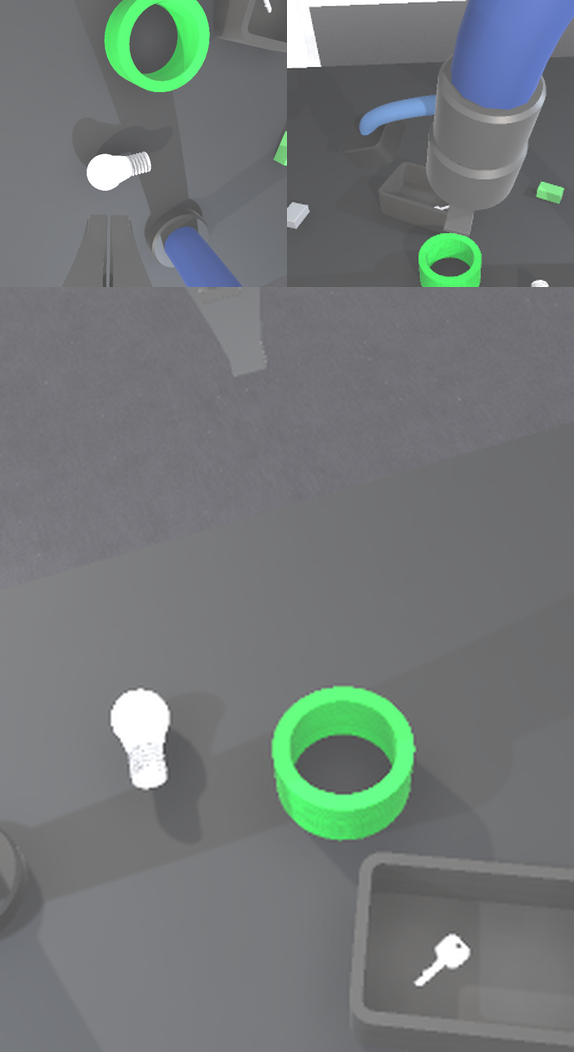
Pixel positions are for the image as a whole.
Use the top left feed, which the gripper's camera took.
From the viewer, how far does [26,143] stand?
0.36 metres

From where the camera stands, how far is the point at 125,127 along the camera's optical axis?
15.60 inches

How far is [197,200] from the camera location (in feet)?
1.58

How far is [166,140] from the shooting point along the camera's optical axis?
16.74 inches

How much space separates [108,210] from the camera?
1.409 feet

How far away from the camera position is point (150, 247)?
1.524 ft

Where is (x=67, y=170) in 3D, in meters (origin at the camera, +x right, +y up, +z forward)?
(-0.092, -0.032, 0.387)

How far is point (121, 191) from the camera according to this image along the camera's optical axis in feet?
1.40

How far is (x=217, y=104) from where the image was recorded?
0.43 metres

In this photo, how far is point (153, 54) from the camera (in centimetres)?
37.8

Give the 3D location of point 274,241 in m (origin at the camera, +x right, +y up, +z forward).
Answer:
(0.219, -0.165, 0.575)

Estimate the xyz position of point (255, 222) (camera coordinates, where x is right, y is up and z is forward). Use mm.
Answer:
(178, -126, 541)
